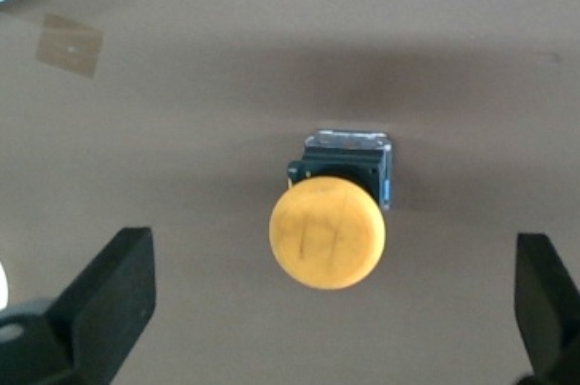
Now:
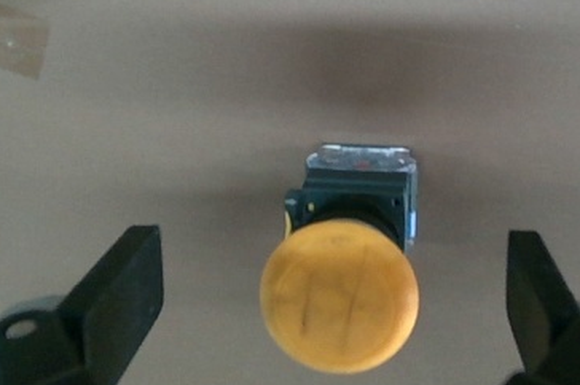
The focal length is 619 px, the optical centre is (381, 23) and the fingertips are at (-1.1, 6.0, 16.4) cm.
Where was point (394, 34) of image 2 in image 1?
[375, 43]
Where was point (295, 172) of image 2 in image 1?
[297, 152]
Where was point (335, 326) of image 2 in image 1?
[324, 252]
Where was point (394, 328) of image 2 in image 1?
[367, 253]
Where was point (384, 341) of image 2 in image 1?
[360, 263]
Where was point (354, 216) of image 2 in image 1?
[339, 175]
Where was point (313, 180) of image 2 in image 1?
[309, 154]
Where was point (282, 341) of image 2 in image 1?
[285, 264]
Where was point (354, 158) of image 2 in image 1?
[343, 140]
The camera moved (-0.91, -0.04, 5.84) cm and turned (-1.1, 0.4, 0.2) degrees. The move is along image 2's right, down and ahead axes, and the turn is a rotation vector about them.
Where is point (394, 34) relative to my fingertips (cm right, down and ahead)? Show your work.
Match in image 1: (375, 43)
Lens distortion: small
Without the rotation = (375, 43) rotated by (1.1, -0.4, -0.2) degrees = (371, 31)
Parallax in x = 371 − 394 = -23 px
Pixels from centre = 371 − 381 = -10 px
Depth = (focal length × move right − pixels from centre × move ahead) ÷ parallax = (619 × (-0.91) − (-10) × 5.84) ÷ (-23) = (-563.29 − (-58.4)) ÷ (-23) = -504.89 ÷ (-23) = 22.0 cm
Right of the camera = (x − centre x) × depth ÷ focal length = (394 − 381) × 22.0 ÷ 619 = 0.5 cm
Down from the camera = (y − centre y) × depth ÷ focal length = (34 − 23) × 22.0 ÷ 619 = 0.4 cm
Offset = (right, down, depth) − fingertips = (0.5, 0.4, 22.0) − (-1.1, 6.0, 16.4) = (1.6, -5.6, 5.6) cm
Is that point where the fingertips would close? no
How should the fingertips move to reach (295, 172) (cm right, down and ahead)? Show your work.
Match in image 1: (297, 152)
Lens distortion: small
Without the rotation = (297, 152) rotated by (1.1, -0.4, -0.2) degrees = (293, 140)
Parallax in y = 140 − 172 = -32 px
Pixels from centre = 140 − 23 = 117 px
Depth = (focal length × move down − pixels from centre × move ahead) ÷ parallax = (619 × (-0.04) − 117 × 5.84) ÷ (-32) = (-24.76 − 683.28) ÷ (-32) = -708.04 ÷ (-32) = 22.1 cm
Right of the camera = (x − centre x) × depth ÷ focal length = (295 − 381) × 22.1 ÷ 619 = -3.1 cm
Down from the camera = (y − centre y) × depth ÷ focal length = (172 − 23) × 22.1 ÷ 619 = 5.3 cm
Offset = (right, down, depth) − fingertips = (-3.1, 5.3, 22.1) − (-1.1, 6.0, 16.4) = (-2.0, -0.7, 5.7) cm
Is that point where the fingertips would close? no
